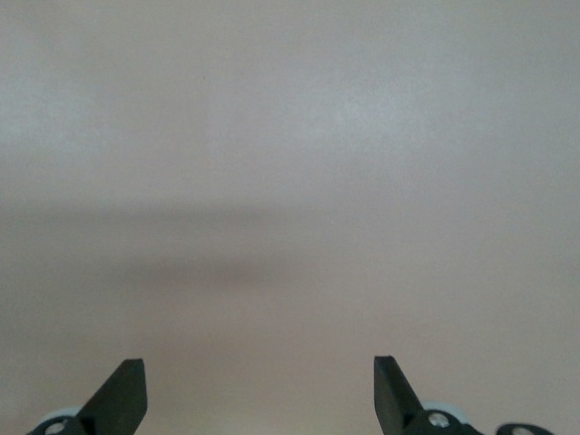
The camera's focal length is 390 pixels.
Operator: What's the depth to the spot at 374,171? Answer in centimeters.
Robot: 61
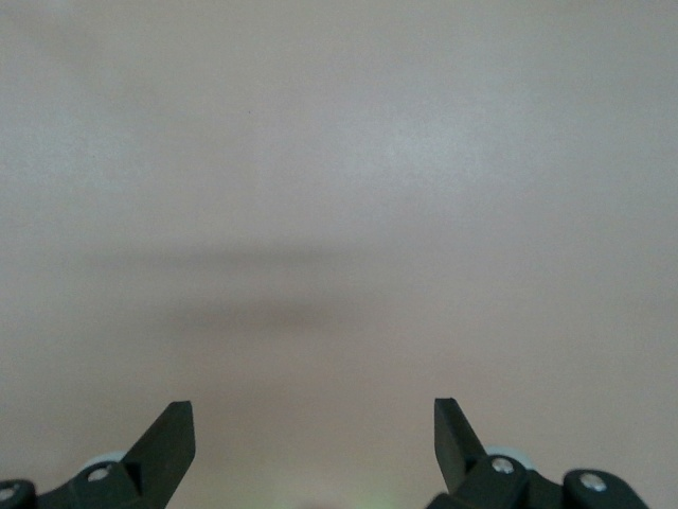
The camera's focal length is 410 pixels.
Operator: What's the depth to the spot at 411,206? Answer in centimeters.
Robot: 61
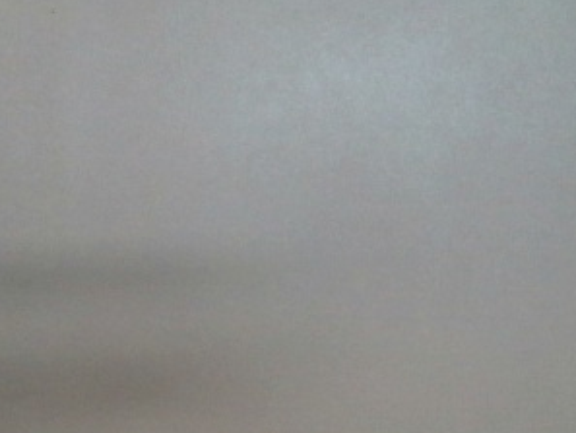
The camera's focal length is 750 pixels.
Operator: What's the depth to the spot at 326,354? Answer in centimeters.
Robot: 64
